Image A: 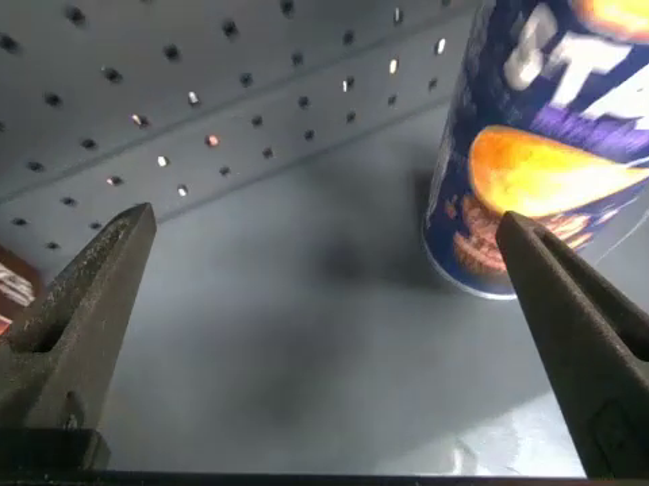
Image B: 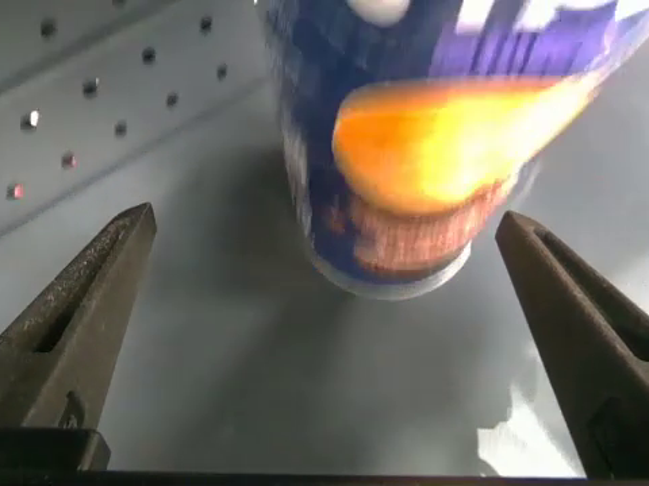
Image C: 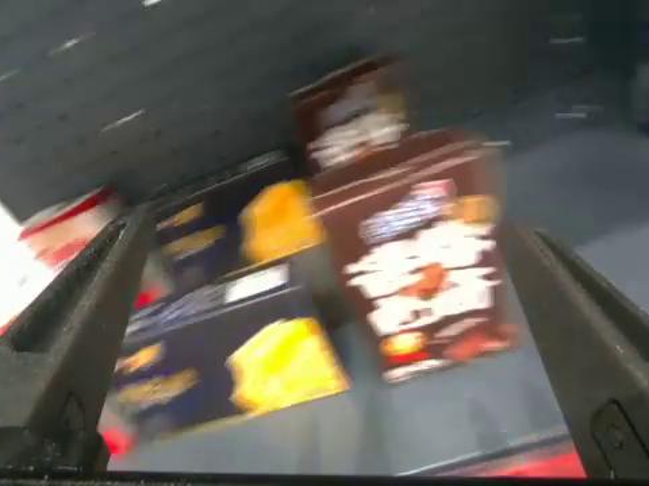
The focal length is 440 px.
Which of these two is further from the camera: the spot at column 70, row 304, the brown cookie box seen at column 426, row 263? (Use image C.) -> The brown cookie box seen at column 426, row 263.
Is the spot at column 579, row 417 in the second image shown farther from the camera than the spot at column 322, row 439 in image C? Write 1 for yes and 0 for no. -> 0
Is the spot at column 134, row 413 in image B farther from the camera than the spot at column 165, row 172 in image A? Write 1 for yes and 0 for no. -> 0
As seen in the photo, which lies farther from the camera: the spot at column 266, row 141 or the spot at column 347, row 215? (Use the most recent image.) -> The spot at column 266, row 141.
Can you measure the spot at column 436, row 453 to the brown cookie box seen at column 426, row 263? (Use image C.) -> 0.114 m.
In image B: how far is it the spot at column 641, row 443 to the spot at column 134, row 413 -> 0.139 m.
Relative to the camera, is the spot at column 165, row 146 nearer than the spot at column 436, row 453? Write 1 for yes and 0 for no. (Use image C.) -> 0
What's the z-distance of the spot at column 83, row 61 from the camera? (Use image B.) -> 0.148 m.
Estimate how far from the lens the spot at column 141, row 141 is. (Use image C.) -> 0.415 m.
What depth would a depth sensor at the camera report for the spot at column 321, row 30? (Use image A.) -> 0.192 m.
